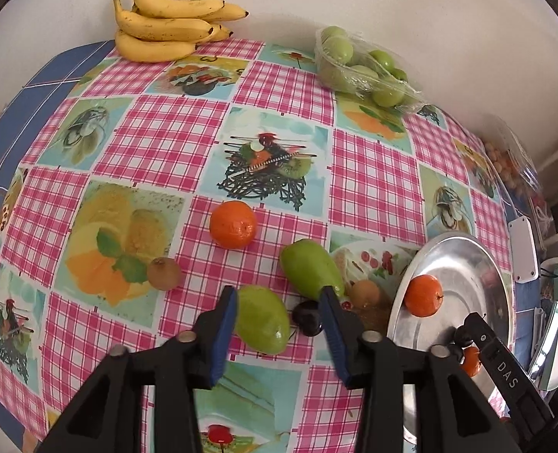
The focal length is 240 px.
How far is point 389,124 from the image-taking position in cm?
28.7

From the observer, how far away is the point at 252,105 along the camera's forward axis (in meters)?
0.250

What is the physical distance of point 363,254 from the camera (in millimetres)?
209

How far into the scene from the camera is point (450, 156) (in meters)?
0.298

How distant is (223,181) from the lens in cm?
21.0

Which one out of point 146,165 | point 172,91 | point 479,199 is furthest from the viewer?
point 479,199

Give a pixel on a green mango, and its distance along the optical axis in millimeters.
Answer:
(263, 320), 144 millimeters

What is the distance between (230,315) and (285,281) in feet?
0.332

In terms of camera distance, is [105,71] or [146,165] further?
[105,71]

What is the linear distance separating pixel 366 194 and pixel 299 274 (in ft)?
0.411

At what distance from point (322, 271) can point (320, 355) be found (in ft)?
0.238

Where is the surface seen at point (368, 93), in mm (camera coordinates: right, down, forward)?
(128, -190, 283)

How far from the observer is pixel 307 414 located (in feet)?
0.484

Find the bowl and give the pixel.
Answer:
(482,252)

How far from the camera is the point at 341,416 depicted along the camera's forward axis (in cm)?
15.0

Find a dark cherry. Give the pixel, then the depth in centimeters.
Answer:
[306,318], 16.3 centimeters

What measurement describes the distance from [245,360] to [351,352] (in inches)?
4.69

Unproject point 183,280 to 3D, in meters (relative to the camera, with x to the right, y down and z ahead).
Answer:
(-0.075, 0.042, 0.173)

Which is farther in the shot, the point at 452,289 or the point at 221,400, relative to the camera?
the point at 452,289

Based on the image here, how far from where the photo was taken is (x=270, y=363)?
161 mm
